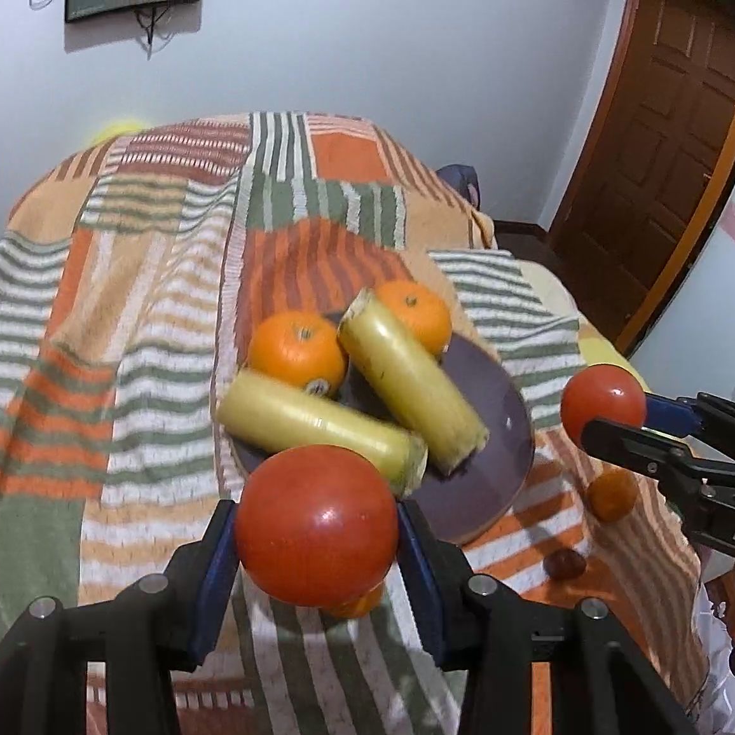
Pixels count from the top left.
The glossy red tomato at <317, 515> has a width of 45 mm.
The direct distance between the small orange at <295, 348> and the dark purple plate at <465, 503> works out to 131 mm.
The actual distance between the striped blanket at <45, 446> and the glossy red tomato at <317, 515> is close to 205 mm.
